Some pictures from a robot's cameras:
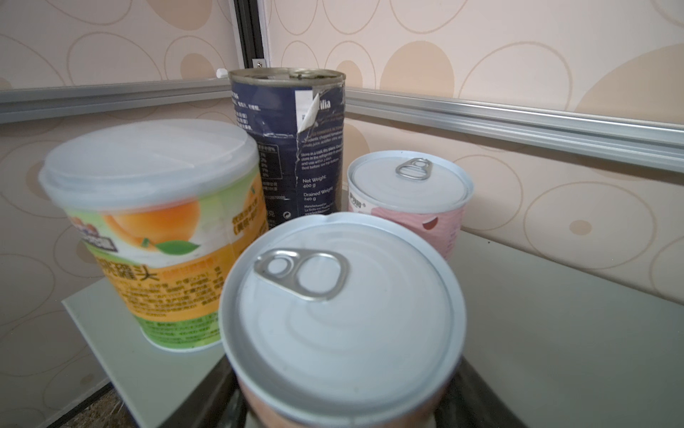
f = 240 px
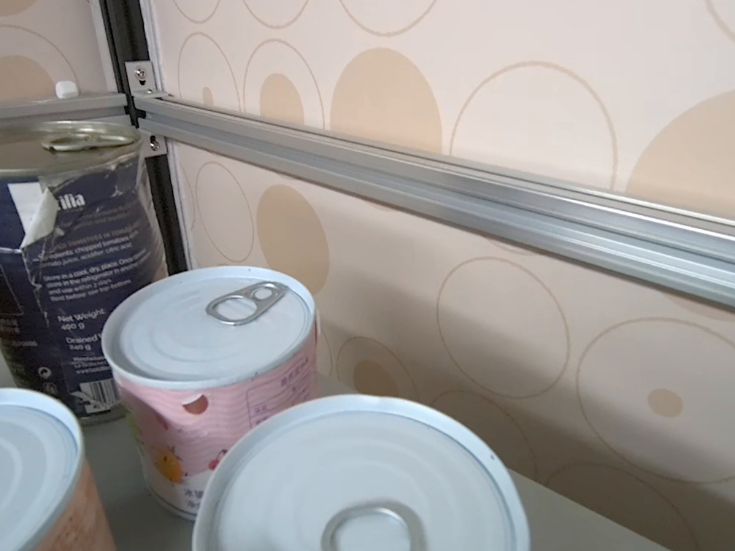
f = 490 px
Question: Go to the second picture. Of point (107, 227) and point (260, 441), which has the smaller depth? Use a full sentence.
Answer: Looking at point (107, 227) and point (260, 441), the camera sits closer to point (260, 441).

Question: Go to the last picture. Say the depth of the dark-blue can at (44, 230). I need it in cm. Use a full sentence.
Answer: From the lens, the dark-blue can at (44, 230) is about 17 centimetres away.

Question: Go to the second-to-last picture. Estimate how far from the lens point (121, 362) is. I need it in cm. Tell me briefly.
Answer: By my estimate, point (121, 362) is 11 centimetres from the camera.

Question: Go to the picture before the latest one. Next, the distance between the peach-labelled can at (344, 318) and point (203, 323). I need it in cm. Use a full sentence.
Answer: Point (203, 323) lies at a distance from the peach-labelled can at (344, 318) of about 8 centimetres.

